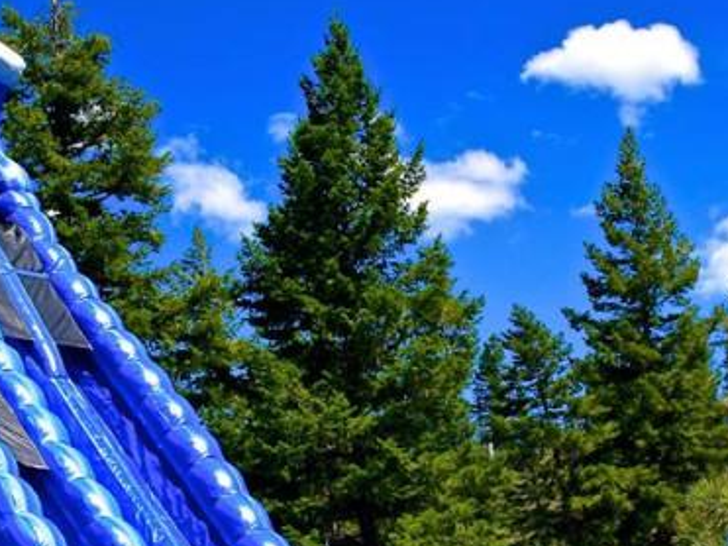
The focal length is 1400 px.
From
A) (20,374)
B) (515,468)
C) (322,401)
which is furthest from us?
(515,468)

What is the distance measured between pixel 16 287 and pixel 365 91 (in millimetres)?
8194

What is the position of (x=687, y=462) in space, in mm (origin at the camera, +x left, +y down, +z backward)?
(-4286, 2506, -18304)

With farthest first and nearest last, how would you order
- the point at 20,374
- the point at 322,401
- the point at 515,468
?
the point at 515,468, the point at 322,401, the point at 20,374

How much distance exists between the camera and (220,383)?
19529 millimetres

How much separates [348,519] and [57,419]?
803cm

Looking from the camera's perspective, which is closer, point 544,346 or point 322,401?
point 322,401

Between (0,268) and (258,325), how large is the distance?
24.0 feet

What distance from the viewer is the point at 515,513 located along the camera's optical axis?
19.8m

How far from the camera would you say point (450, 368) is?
17.1m

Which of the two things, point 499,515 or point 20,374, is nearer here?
point 20,374

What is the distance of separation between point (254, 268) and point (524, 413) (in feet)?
14.8

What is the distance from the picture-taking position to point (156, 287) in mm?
19245

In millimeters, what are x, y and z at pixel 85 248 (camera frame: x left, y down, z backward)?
(3662, -316, -18662)

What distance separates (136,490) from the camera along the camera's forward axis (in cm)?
1031

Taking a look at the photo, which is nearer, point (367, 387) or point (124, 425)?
point (124, 425)

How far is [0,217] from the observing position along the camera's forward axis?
39.7 ft

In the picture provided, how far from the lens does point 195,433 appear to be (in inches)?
422

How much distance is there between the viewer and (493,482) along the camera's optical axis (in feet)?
62.0

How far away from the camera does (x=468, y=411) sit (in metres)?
17.4

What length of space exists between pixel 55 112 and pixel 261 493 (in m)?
6.43

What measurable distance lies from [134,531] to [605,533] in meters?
10.2

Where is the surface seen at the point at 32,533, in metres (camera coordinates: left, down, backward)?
(1.99, 1.56, -8.46)
